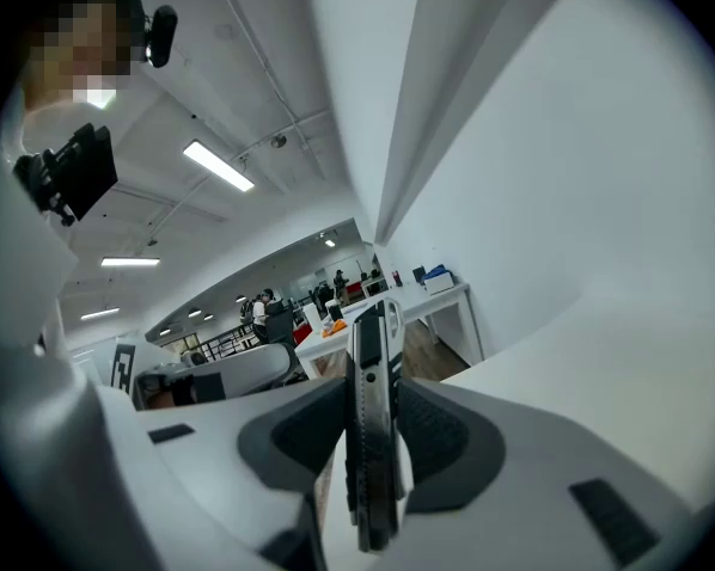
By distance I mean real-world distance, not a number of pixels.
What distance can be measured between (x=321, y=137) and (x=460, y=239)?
275.6 centimetres

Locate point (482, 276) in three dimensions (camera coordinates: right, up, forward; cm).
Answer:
(54.8, 4.1, 69.2)

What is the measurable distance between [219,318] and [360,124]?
5.743 m

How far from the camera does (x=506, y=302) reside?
0.571 meters

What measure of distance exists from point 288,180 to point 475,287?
151.86 inches

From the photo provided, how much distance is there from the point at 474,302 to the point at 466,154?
0.695 metres

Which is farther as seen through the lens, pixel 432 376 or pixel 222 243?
pixel 222 243

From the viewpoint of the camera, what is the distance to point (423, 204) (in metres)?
1.015

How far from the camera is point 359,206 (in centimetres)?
348.3

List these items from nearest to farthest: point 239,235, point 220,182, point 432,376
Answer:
point 432,376 < point 220,182 < point 239,235

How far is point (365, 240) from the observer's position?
3523mm

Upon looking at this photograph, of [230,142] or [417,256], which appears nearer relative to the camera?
[417,256]

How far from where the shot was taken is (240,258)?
365.3 cm

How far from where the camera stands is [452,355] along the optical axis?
1491mm

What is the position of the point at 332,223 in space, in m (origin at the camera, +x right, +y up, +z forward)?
(-0.499, 1.240, 3.527)

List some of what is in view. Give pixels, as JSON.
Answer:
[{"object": "utility knife", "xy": [371, 429]}]

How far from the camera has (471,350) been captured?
881mm

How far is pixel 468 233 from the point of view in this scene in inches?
27.11
